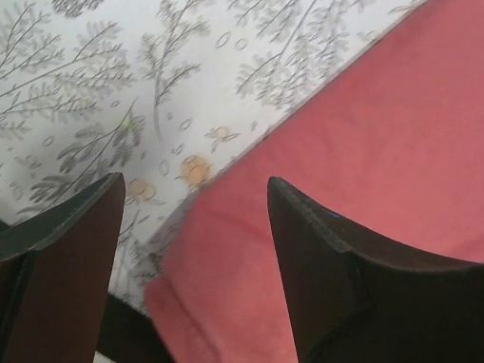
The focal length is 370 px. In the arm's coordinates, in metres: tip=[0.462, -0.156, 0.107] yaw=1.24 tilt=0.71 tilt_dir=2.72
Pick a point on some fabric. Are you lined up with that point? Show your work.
Fabric: pixel (400, 146)
Going straight down, the gripper lands at: (185, 143)
Error right in the picture ~ 0.139 m
Error up in the picture ~ -0.002 m
Picture right, in the arm's axes = (cos(yaw), sin(yaw)) = (cos(1.24), sin(1.24)) = (0.325, 0.946)
Picture up, in the arm's axes = (-sin(yaw), cos(yaw)) = (-0.946, 0.325)
Move = error right * picture right + error up * picture up = 0.139 * (0.325, 0.946) + (-0.002) * (-0.946, 0.325) = (0.047, 0.131) m
Goal = tip + move = (0.462, -0.156) + (0.047, 0.131) = (0.509, -0.025) m
Length of the move = sqrt(0.047**2 + 0.131**2) = 0.139 m
Lined up (within 0.02 m)? 0.139 >= 0.02, so no
